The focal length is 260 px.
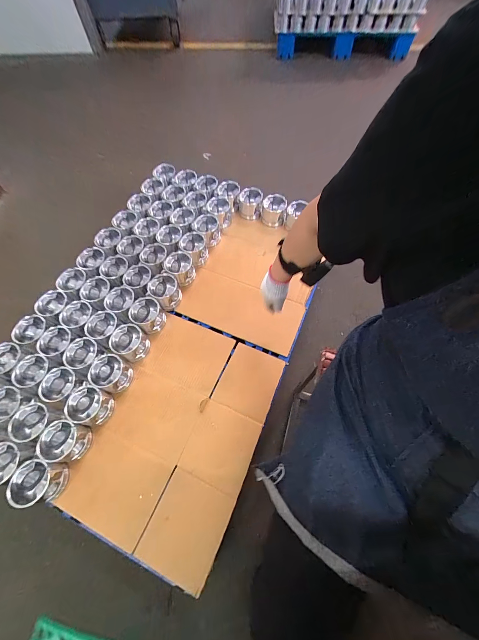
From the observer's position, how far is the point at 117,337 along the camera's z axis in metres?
0.793

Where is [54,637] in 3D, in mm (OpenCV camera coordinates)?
(-133, 227, 188)

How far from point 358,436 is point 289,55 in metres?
2.568

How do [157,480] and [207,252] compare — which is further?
[207,252]

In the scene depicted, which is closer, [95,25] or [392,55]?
[95,25]

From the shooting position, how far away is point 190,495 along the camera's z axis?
2.150 ft

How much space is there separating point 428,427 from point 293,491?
0.678 ft

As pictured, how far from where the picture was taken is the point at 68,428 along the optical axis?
2.243 ft

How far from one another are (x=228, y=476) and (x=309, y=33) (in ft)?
9.439

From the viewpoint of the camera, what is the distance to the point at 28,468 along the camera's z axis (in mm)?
633

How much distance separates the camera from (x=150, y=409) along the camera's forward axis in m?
0.762

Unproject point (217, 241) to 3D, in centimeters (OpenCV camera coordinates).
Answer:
(-8.7, -30.9, 103.5)

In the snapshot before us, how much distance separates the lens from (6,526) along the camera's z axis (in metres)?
0.782

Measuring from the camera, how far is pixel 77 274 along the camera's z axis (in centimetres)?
89.4

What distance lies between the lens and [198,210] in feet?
3.434

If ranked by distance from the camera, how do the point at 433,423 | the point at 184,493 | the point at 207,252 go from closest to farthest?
the point at 433,423 → the point at 184,493 → the point at 207,252

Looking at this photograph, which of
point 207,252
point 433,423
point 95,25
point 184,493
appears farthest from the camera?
point 95,25

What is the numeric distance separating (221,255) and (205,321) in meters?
0.275

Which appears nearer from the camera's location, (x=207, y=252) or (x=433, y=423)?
(x=433, y=423)

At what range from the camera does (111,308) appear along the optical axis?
2.748 ft

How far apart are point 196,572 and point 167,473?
8.37 inches

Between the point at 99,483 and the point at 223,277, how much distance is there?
28.04 inches

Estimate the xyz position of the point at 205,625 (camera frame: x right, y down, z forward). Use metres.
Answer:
(-0.086, 0.770, 0.662)
